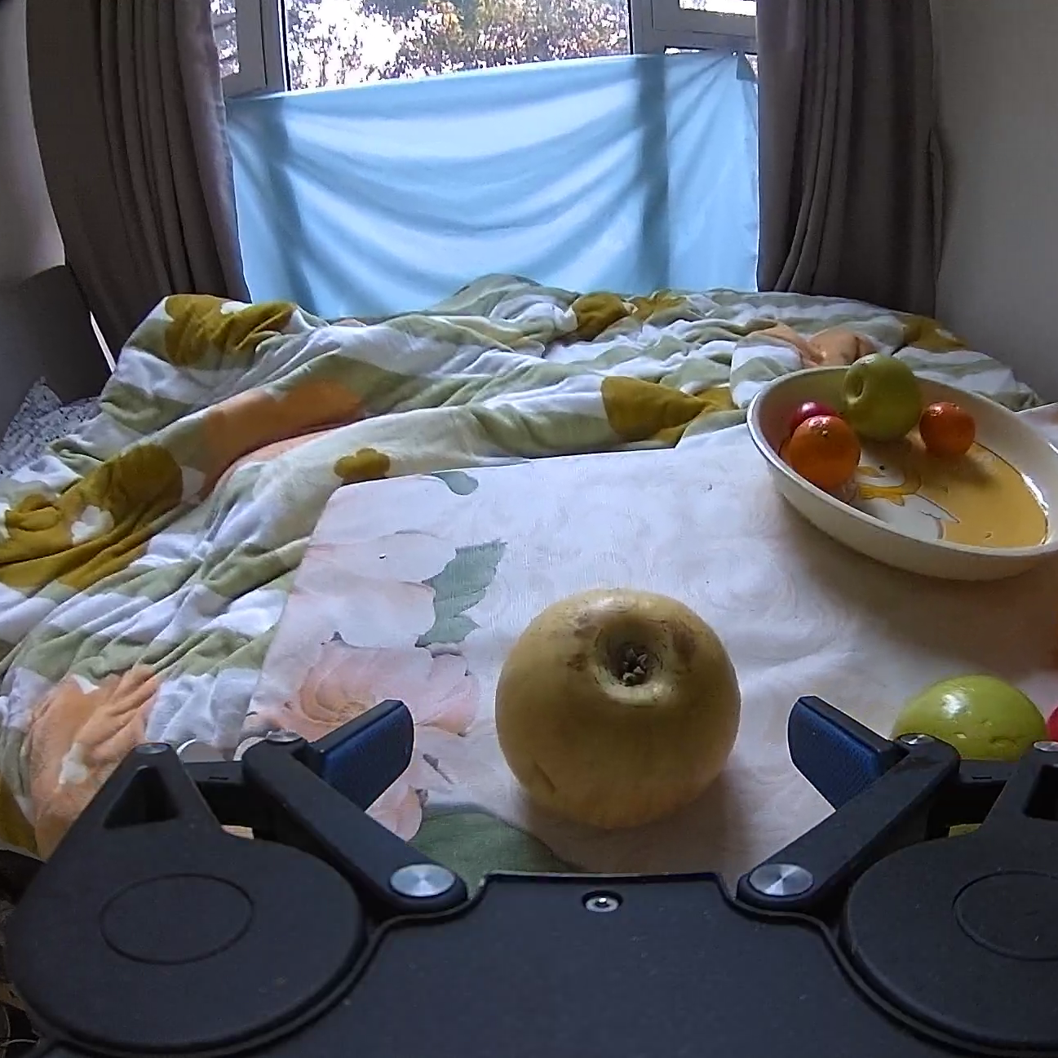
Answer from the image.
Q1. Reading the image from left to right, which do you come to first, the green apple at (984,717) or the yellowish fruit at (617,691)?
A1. The yellowish fruit.

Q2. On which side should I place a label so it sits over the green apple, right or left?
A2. Right.

